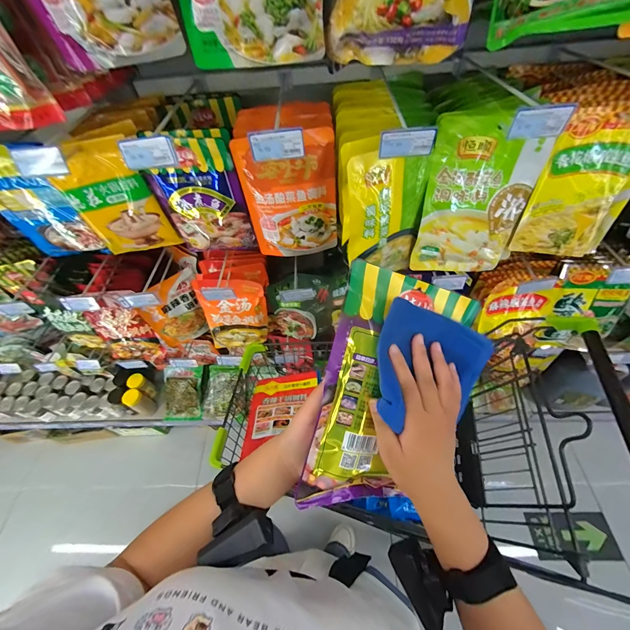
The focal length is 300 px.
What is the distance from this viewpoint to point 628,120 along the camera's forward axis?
1.660 feet

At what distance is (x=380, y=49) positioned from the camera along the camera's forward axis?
0.403 metres

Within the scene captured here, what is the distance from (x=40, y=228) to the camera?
2.325 ft

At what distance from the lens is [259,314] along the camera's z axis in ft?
2.973

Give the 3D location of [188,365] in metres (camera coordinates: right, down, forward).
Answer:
(-0.456, 0.181, 1.075)

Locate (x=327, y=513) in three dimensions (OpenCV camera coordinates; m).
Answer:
(0.049, 0.790, 1.183)

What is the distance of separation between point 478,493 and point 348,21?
2.851 feet

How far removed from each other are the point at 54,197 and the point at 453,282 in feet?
3.004

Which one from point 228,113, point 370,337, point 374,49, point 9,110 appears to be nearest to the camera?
point 370,337

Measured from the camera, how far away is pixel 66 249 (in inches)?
30.48

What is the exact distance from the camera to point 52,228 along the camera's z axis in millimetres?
718

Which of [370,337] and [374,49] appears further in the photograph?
[374,49]

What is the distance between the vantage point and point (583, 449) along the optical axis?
4.086ft

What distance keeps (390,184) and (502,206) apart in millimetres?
245

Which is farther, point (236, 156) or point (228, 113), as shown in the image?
point (228, 113)

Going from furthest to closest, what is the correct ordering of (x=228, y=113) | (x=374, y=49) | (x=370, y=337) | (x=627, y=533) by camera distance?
1. (x=627, y=533)
2. (x=228, y=113)
3. (x=374, y=49)
4. (x=370, y=337)

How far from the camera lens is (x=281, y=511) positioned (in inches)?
47.49

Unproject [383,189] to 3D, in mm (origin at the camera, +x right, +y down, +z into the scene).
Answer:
(124, -227, 540)

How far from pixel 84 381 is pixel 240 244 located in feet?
3.958

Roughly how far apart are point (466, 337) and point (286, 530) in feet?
4.012

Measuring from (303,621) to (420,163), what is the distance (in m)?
0.645

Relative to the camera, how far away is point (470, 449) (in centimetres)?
70.9
